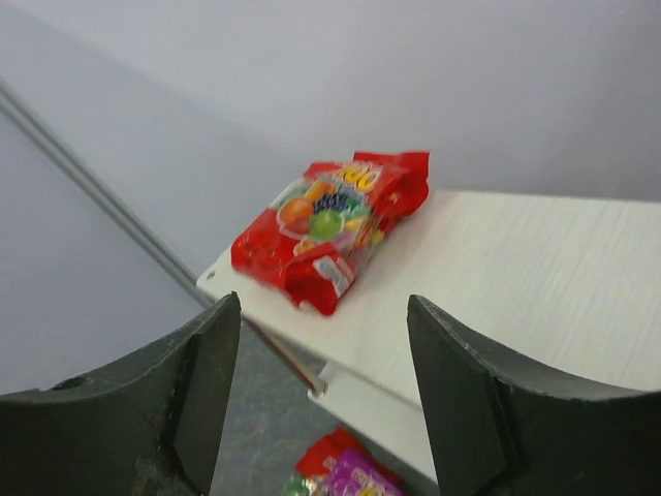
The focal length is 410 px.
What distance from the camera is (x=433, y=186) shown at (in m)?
0.586

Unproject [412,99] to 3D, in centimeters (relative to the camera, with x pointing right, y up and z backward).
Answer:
(10.5, 18.7, -50.4)

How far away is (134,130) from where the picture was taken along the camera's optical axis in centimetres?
66.4

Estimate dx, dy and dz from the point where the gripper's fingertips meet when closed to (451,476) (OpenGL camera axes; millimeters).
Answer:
(32, -35, 50)

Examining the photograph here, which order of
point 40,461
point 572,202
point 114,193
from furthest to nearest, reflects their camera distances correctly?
point 114,193 > point 572,202 > point 40,461

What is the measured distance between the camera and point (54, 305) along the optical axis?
699 millimetres

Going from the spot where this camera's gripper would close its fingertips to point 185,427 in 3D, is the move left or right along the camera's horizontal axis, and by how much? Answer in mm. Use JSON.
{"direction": "left", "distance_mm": 31}

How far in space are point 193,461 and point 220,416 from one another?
24 millimetres

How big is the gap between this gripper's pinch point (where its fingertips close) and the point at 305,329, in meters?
0.202

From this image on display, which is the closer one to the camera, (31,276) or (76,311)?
(31,276)

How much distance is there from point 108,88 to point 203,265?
40.2cm

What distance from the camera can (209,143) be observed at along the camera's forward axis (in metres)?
0.642

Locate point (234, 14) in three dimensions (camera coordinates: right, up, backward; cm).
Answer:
(-11.4, 28.5, -48.7)

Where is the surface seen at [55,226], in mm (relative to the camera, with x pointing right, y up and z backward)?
(-492, 40, -719)

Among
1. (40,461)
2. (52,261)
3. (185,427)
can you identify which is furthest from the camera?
(52,261)

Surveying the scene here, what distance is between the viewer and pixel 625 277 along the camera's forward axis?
0.247 m

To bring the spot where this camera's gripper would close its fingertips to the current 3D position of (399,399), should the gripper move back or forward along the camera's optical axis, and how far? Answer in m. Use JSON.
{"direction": "forward", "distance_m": 0.115}

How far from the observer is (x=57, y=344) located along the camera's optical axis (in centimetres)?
69.5

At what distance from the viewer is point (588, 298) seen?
0.248m

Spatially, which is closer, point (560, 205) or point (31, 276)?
point (560, 205)

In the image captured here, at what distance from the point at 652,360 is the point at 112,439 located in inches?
9.87

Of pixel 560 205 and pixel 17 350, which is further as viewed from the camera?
pixel 17 350

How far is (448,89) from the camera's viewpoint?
1.582ft

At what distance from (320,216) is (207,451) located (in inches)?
10.93

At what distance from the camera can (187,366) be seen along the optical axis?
0.093m

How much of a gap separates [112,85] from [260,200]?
286mm

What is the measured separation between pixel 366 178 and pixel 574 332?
0.686 ft
